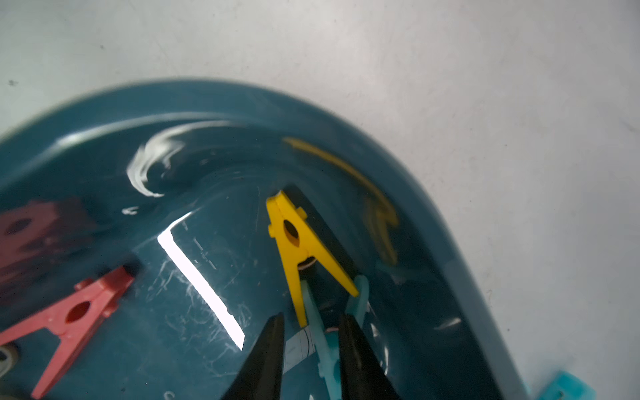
From the lens, the light blue pin at (325, 350) is about 10.3cm away.
Measured from the camera, the yellow pin at (298, 247) is 9.8cm away.
Measured point to point, the yellow pin at (298, 247) and the spot at (92, 287) are 8.2cm apart.
The segment joining the light blue pin at (325, 350) and the spot at (491, 169) has a length of 11.6cm.
